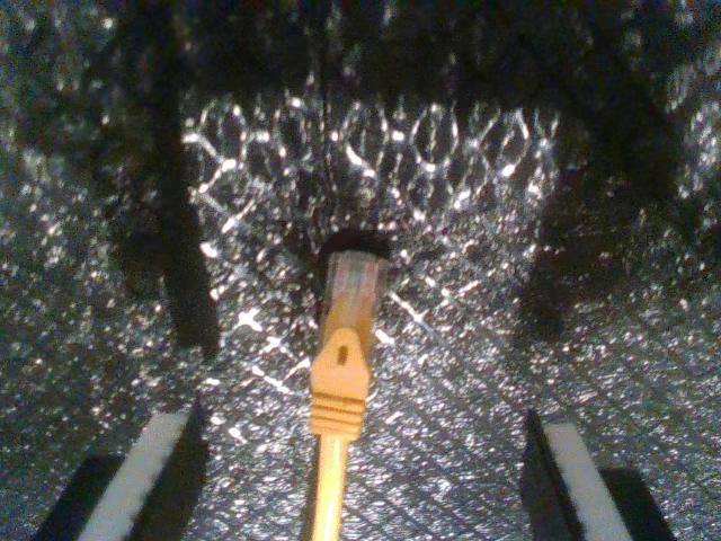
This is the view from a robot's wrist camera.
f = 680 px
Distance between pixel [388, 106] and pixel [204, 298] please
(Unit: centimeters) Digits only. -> 5.6
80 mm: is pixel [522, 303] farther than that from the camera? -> yes
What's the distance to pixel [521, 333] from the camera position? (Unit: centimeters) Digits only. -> 15.0
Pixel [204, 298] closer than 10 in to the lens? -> yes
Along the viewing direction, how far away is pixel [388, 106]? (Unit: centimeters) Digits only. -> 11.8
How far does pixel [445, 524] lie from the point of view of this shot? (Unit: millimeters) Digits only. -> 189
